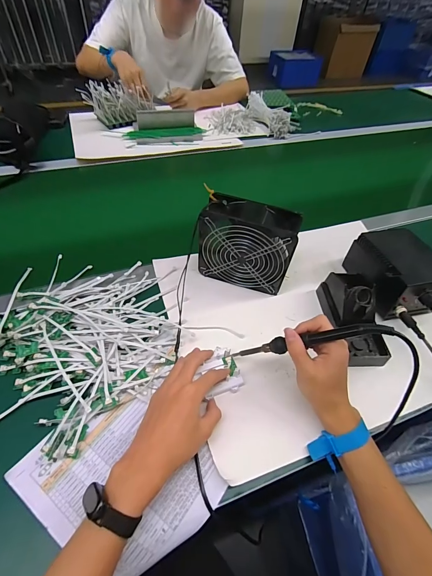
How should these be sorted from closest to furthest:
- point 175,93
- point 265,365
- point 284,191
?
point 265,365 → point 175,93 → point 284,191

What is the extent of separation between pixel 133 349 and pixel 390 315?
0.423m

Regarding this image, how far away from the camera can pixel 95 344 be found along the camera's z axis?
429 millimetres

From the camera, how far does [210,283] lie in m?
0.538

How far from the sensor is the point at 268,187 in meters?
1.079

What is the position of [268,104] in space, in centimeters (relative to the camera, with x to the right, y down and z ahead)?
(17.9, -62.2, 100.0)

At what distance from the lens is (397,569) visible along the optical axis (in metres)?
0.315

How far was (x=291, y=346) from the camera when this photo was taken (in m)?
0.359

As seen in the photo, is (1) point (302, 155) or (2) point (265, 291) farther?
(1) point (302, 155)

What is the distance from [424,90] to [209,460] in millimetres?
1661

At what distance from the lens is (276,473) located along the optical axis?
35.4cm

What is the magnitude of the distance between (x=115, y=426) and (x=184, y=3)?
1.125 metres

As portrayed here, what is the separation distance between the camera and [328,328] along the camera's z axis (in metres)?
0.350

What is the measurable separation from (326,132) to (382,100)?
0.415 meters

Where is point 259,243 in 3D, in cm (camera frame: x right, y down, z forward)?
(6.6, -6.7, 44.9)

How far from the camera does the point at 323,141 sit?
963 millimetres

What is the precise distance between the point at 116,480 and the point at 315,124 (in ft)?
3.668

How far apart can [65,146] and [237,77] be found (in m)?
0.688

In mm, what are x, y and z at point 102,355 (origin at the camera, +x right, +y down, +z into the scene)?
(-155, 92, 405)

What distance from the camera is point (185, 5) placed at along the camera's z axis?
872mm

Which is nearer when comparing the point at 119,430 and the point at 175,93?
the point at 119,430

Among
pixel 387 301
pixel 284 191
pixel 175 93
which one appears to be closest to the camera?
pixel 387 301

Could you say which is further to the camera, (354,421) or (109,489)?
(354,421)
